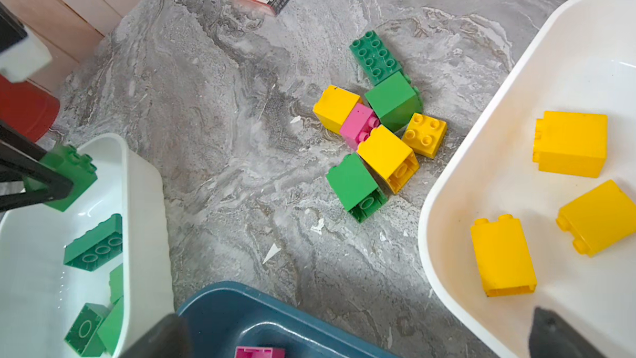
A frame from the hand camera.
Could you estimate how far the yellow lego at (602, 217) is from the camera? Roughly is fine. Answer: That's 23 centimeters.
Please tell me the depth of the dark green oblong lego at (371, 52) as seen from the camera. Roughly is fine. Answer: Depth: 37 centimeters.
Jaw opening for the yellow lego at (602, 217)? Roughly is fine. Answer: It measures about 4 centimeters.
